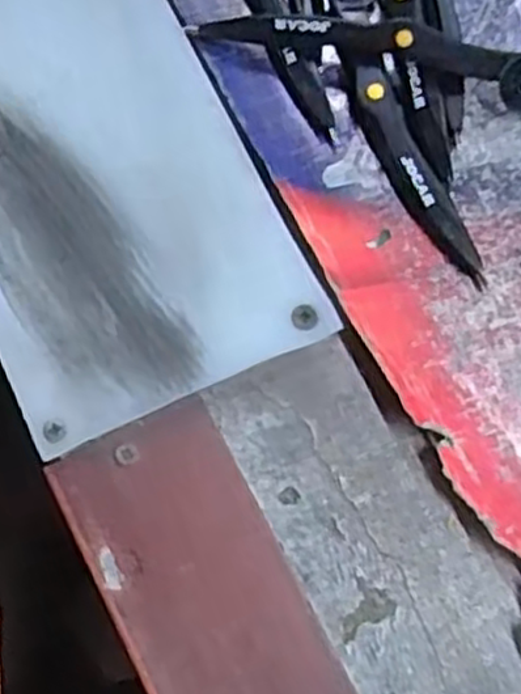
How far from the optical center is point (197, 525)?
25.3 centimetres

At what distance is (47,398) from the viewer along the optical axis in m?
0.253

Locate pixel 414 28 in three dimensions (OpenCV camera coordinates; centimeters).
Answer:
(4.8, -10.0, 27.4)

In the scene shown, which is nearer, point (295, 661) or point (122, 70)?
point (295, 661)

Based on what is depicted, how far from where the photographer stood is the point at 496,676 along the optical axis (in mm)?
251

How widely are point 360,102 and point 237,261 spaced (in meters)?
0.066

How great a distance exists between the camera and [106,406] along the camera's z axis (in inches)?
9.97

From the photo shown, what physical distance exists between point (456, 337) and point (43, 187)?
13.5cm

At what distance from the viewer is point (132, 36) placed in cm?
28.2

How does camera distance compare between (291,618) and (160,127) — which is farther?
(160,127)

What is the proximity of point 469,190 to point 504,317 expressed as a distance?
0.042 m

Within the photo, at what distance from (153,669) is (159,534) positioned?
1.40 inches

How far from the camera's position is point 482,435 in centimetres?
26.2

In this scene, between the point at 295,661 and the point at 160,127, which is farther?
the point at 160,127

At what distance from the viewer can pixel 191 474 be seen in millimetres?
258

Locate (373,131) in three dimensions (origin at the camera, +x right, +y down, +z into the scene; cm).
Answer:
(3.6, -6.9, 28.0)

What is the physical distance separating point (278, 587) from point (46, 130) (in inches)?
6.16

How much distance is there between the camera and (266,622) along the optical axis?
0.247m

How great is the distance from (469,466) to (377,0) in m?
0.152

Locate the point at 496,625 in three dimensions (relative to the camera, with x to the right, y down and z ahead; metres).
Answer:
(0.065, 0.077, 0.254)

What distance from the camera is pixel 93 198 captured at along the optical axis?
0.887 ft
